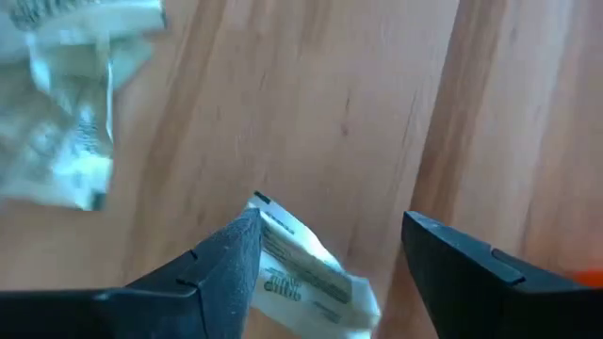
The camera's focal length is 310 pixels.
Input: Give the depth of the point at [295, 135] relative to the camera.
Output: 0.114 m
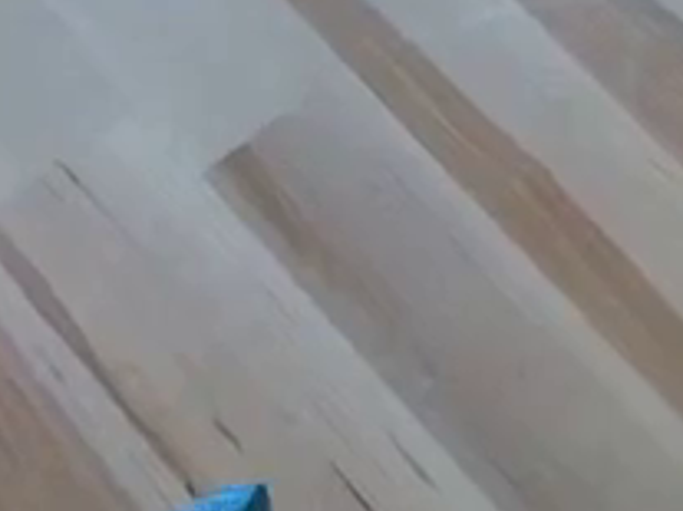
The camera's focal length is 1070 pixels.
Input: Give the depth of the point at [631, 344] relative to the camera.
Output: 0.235 m
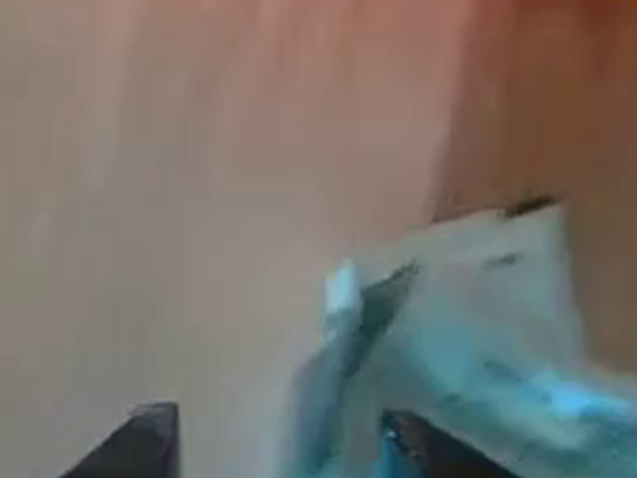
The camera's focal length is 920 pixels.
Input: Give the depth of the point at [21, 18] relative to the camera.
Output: 0.112 m
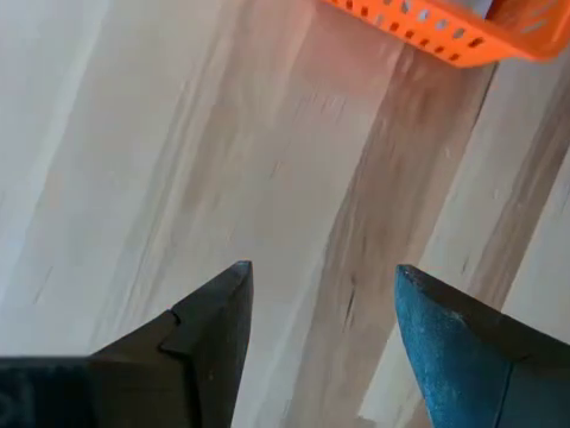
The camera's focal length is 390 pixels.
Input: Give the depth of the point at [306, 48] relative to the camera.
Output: 0.179 m
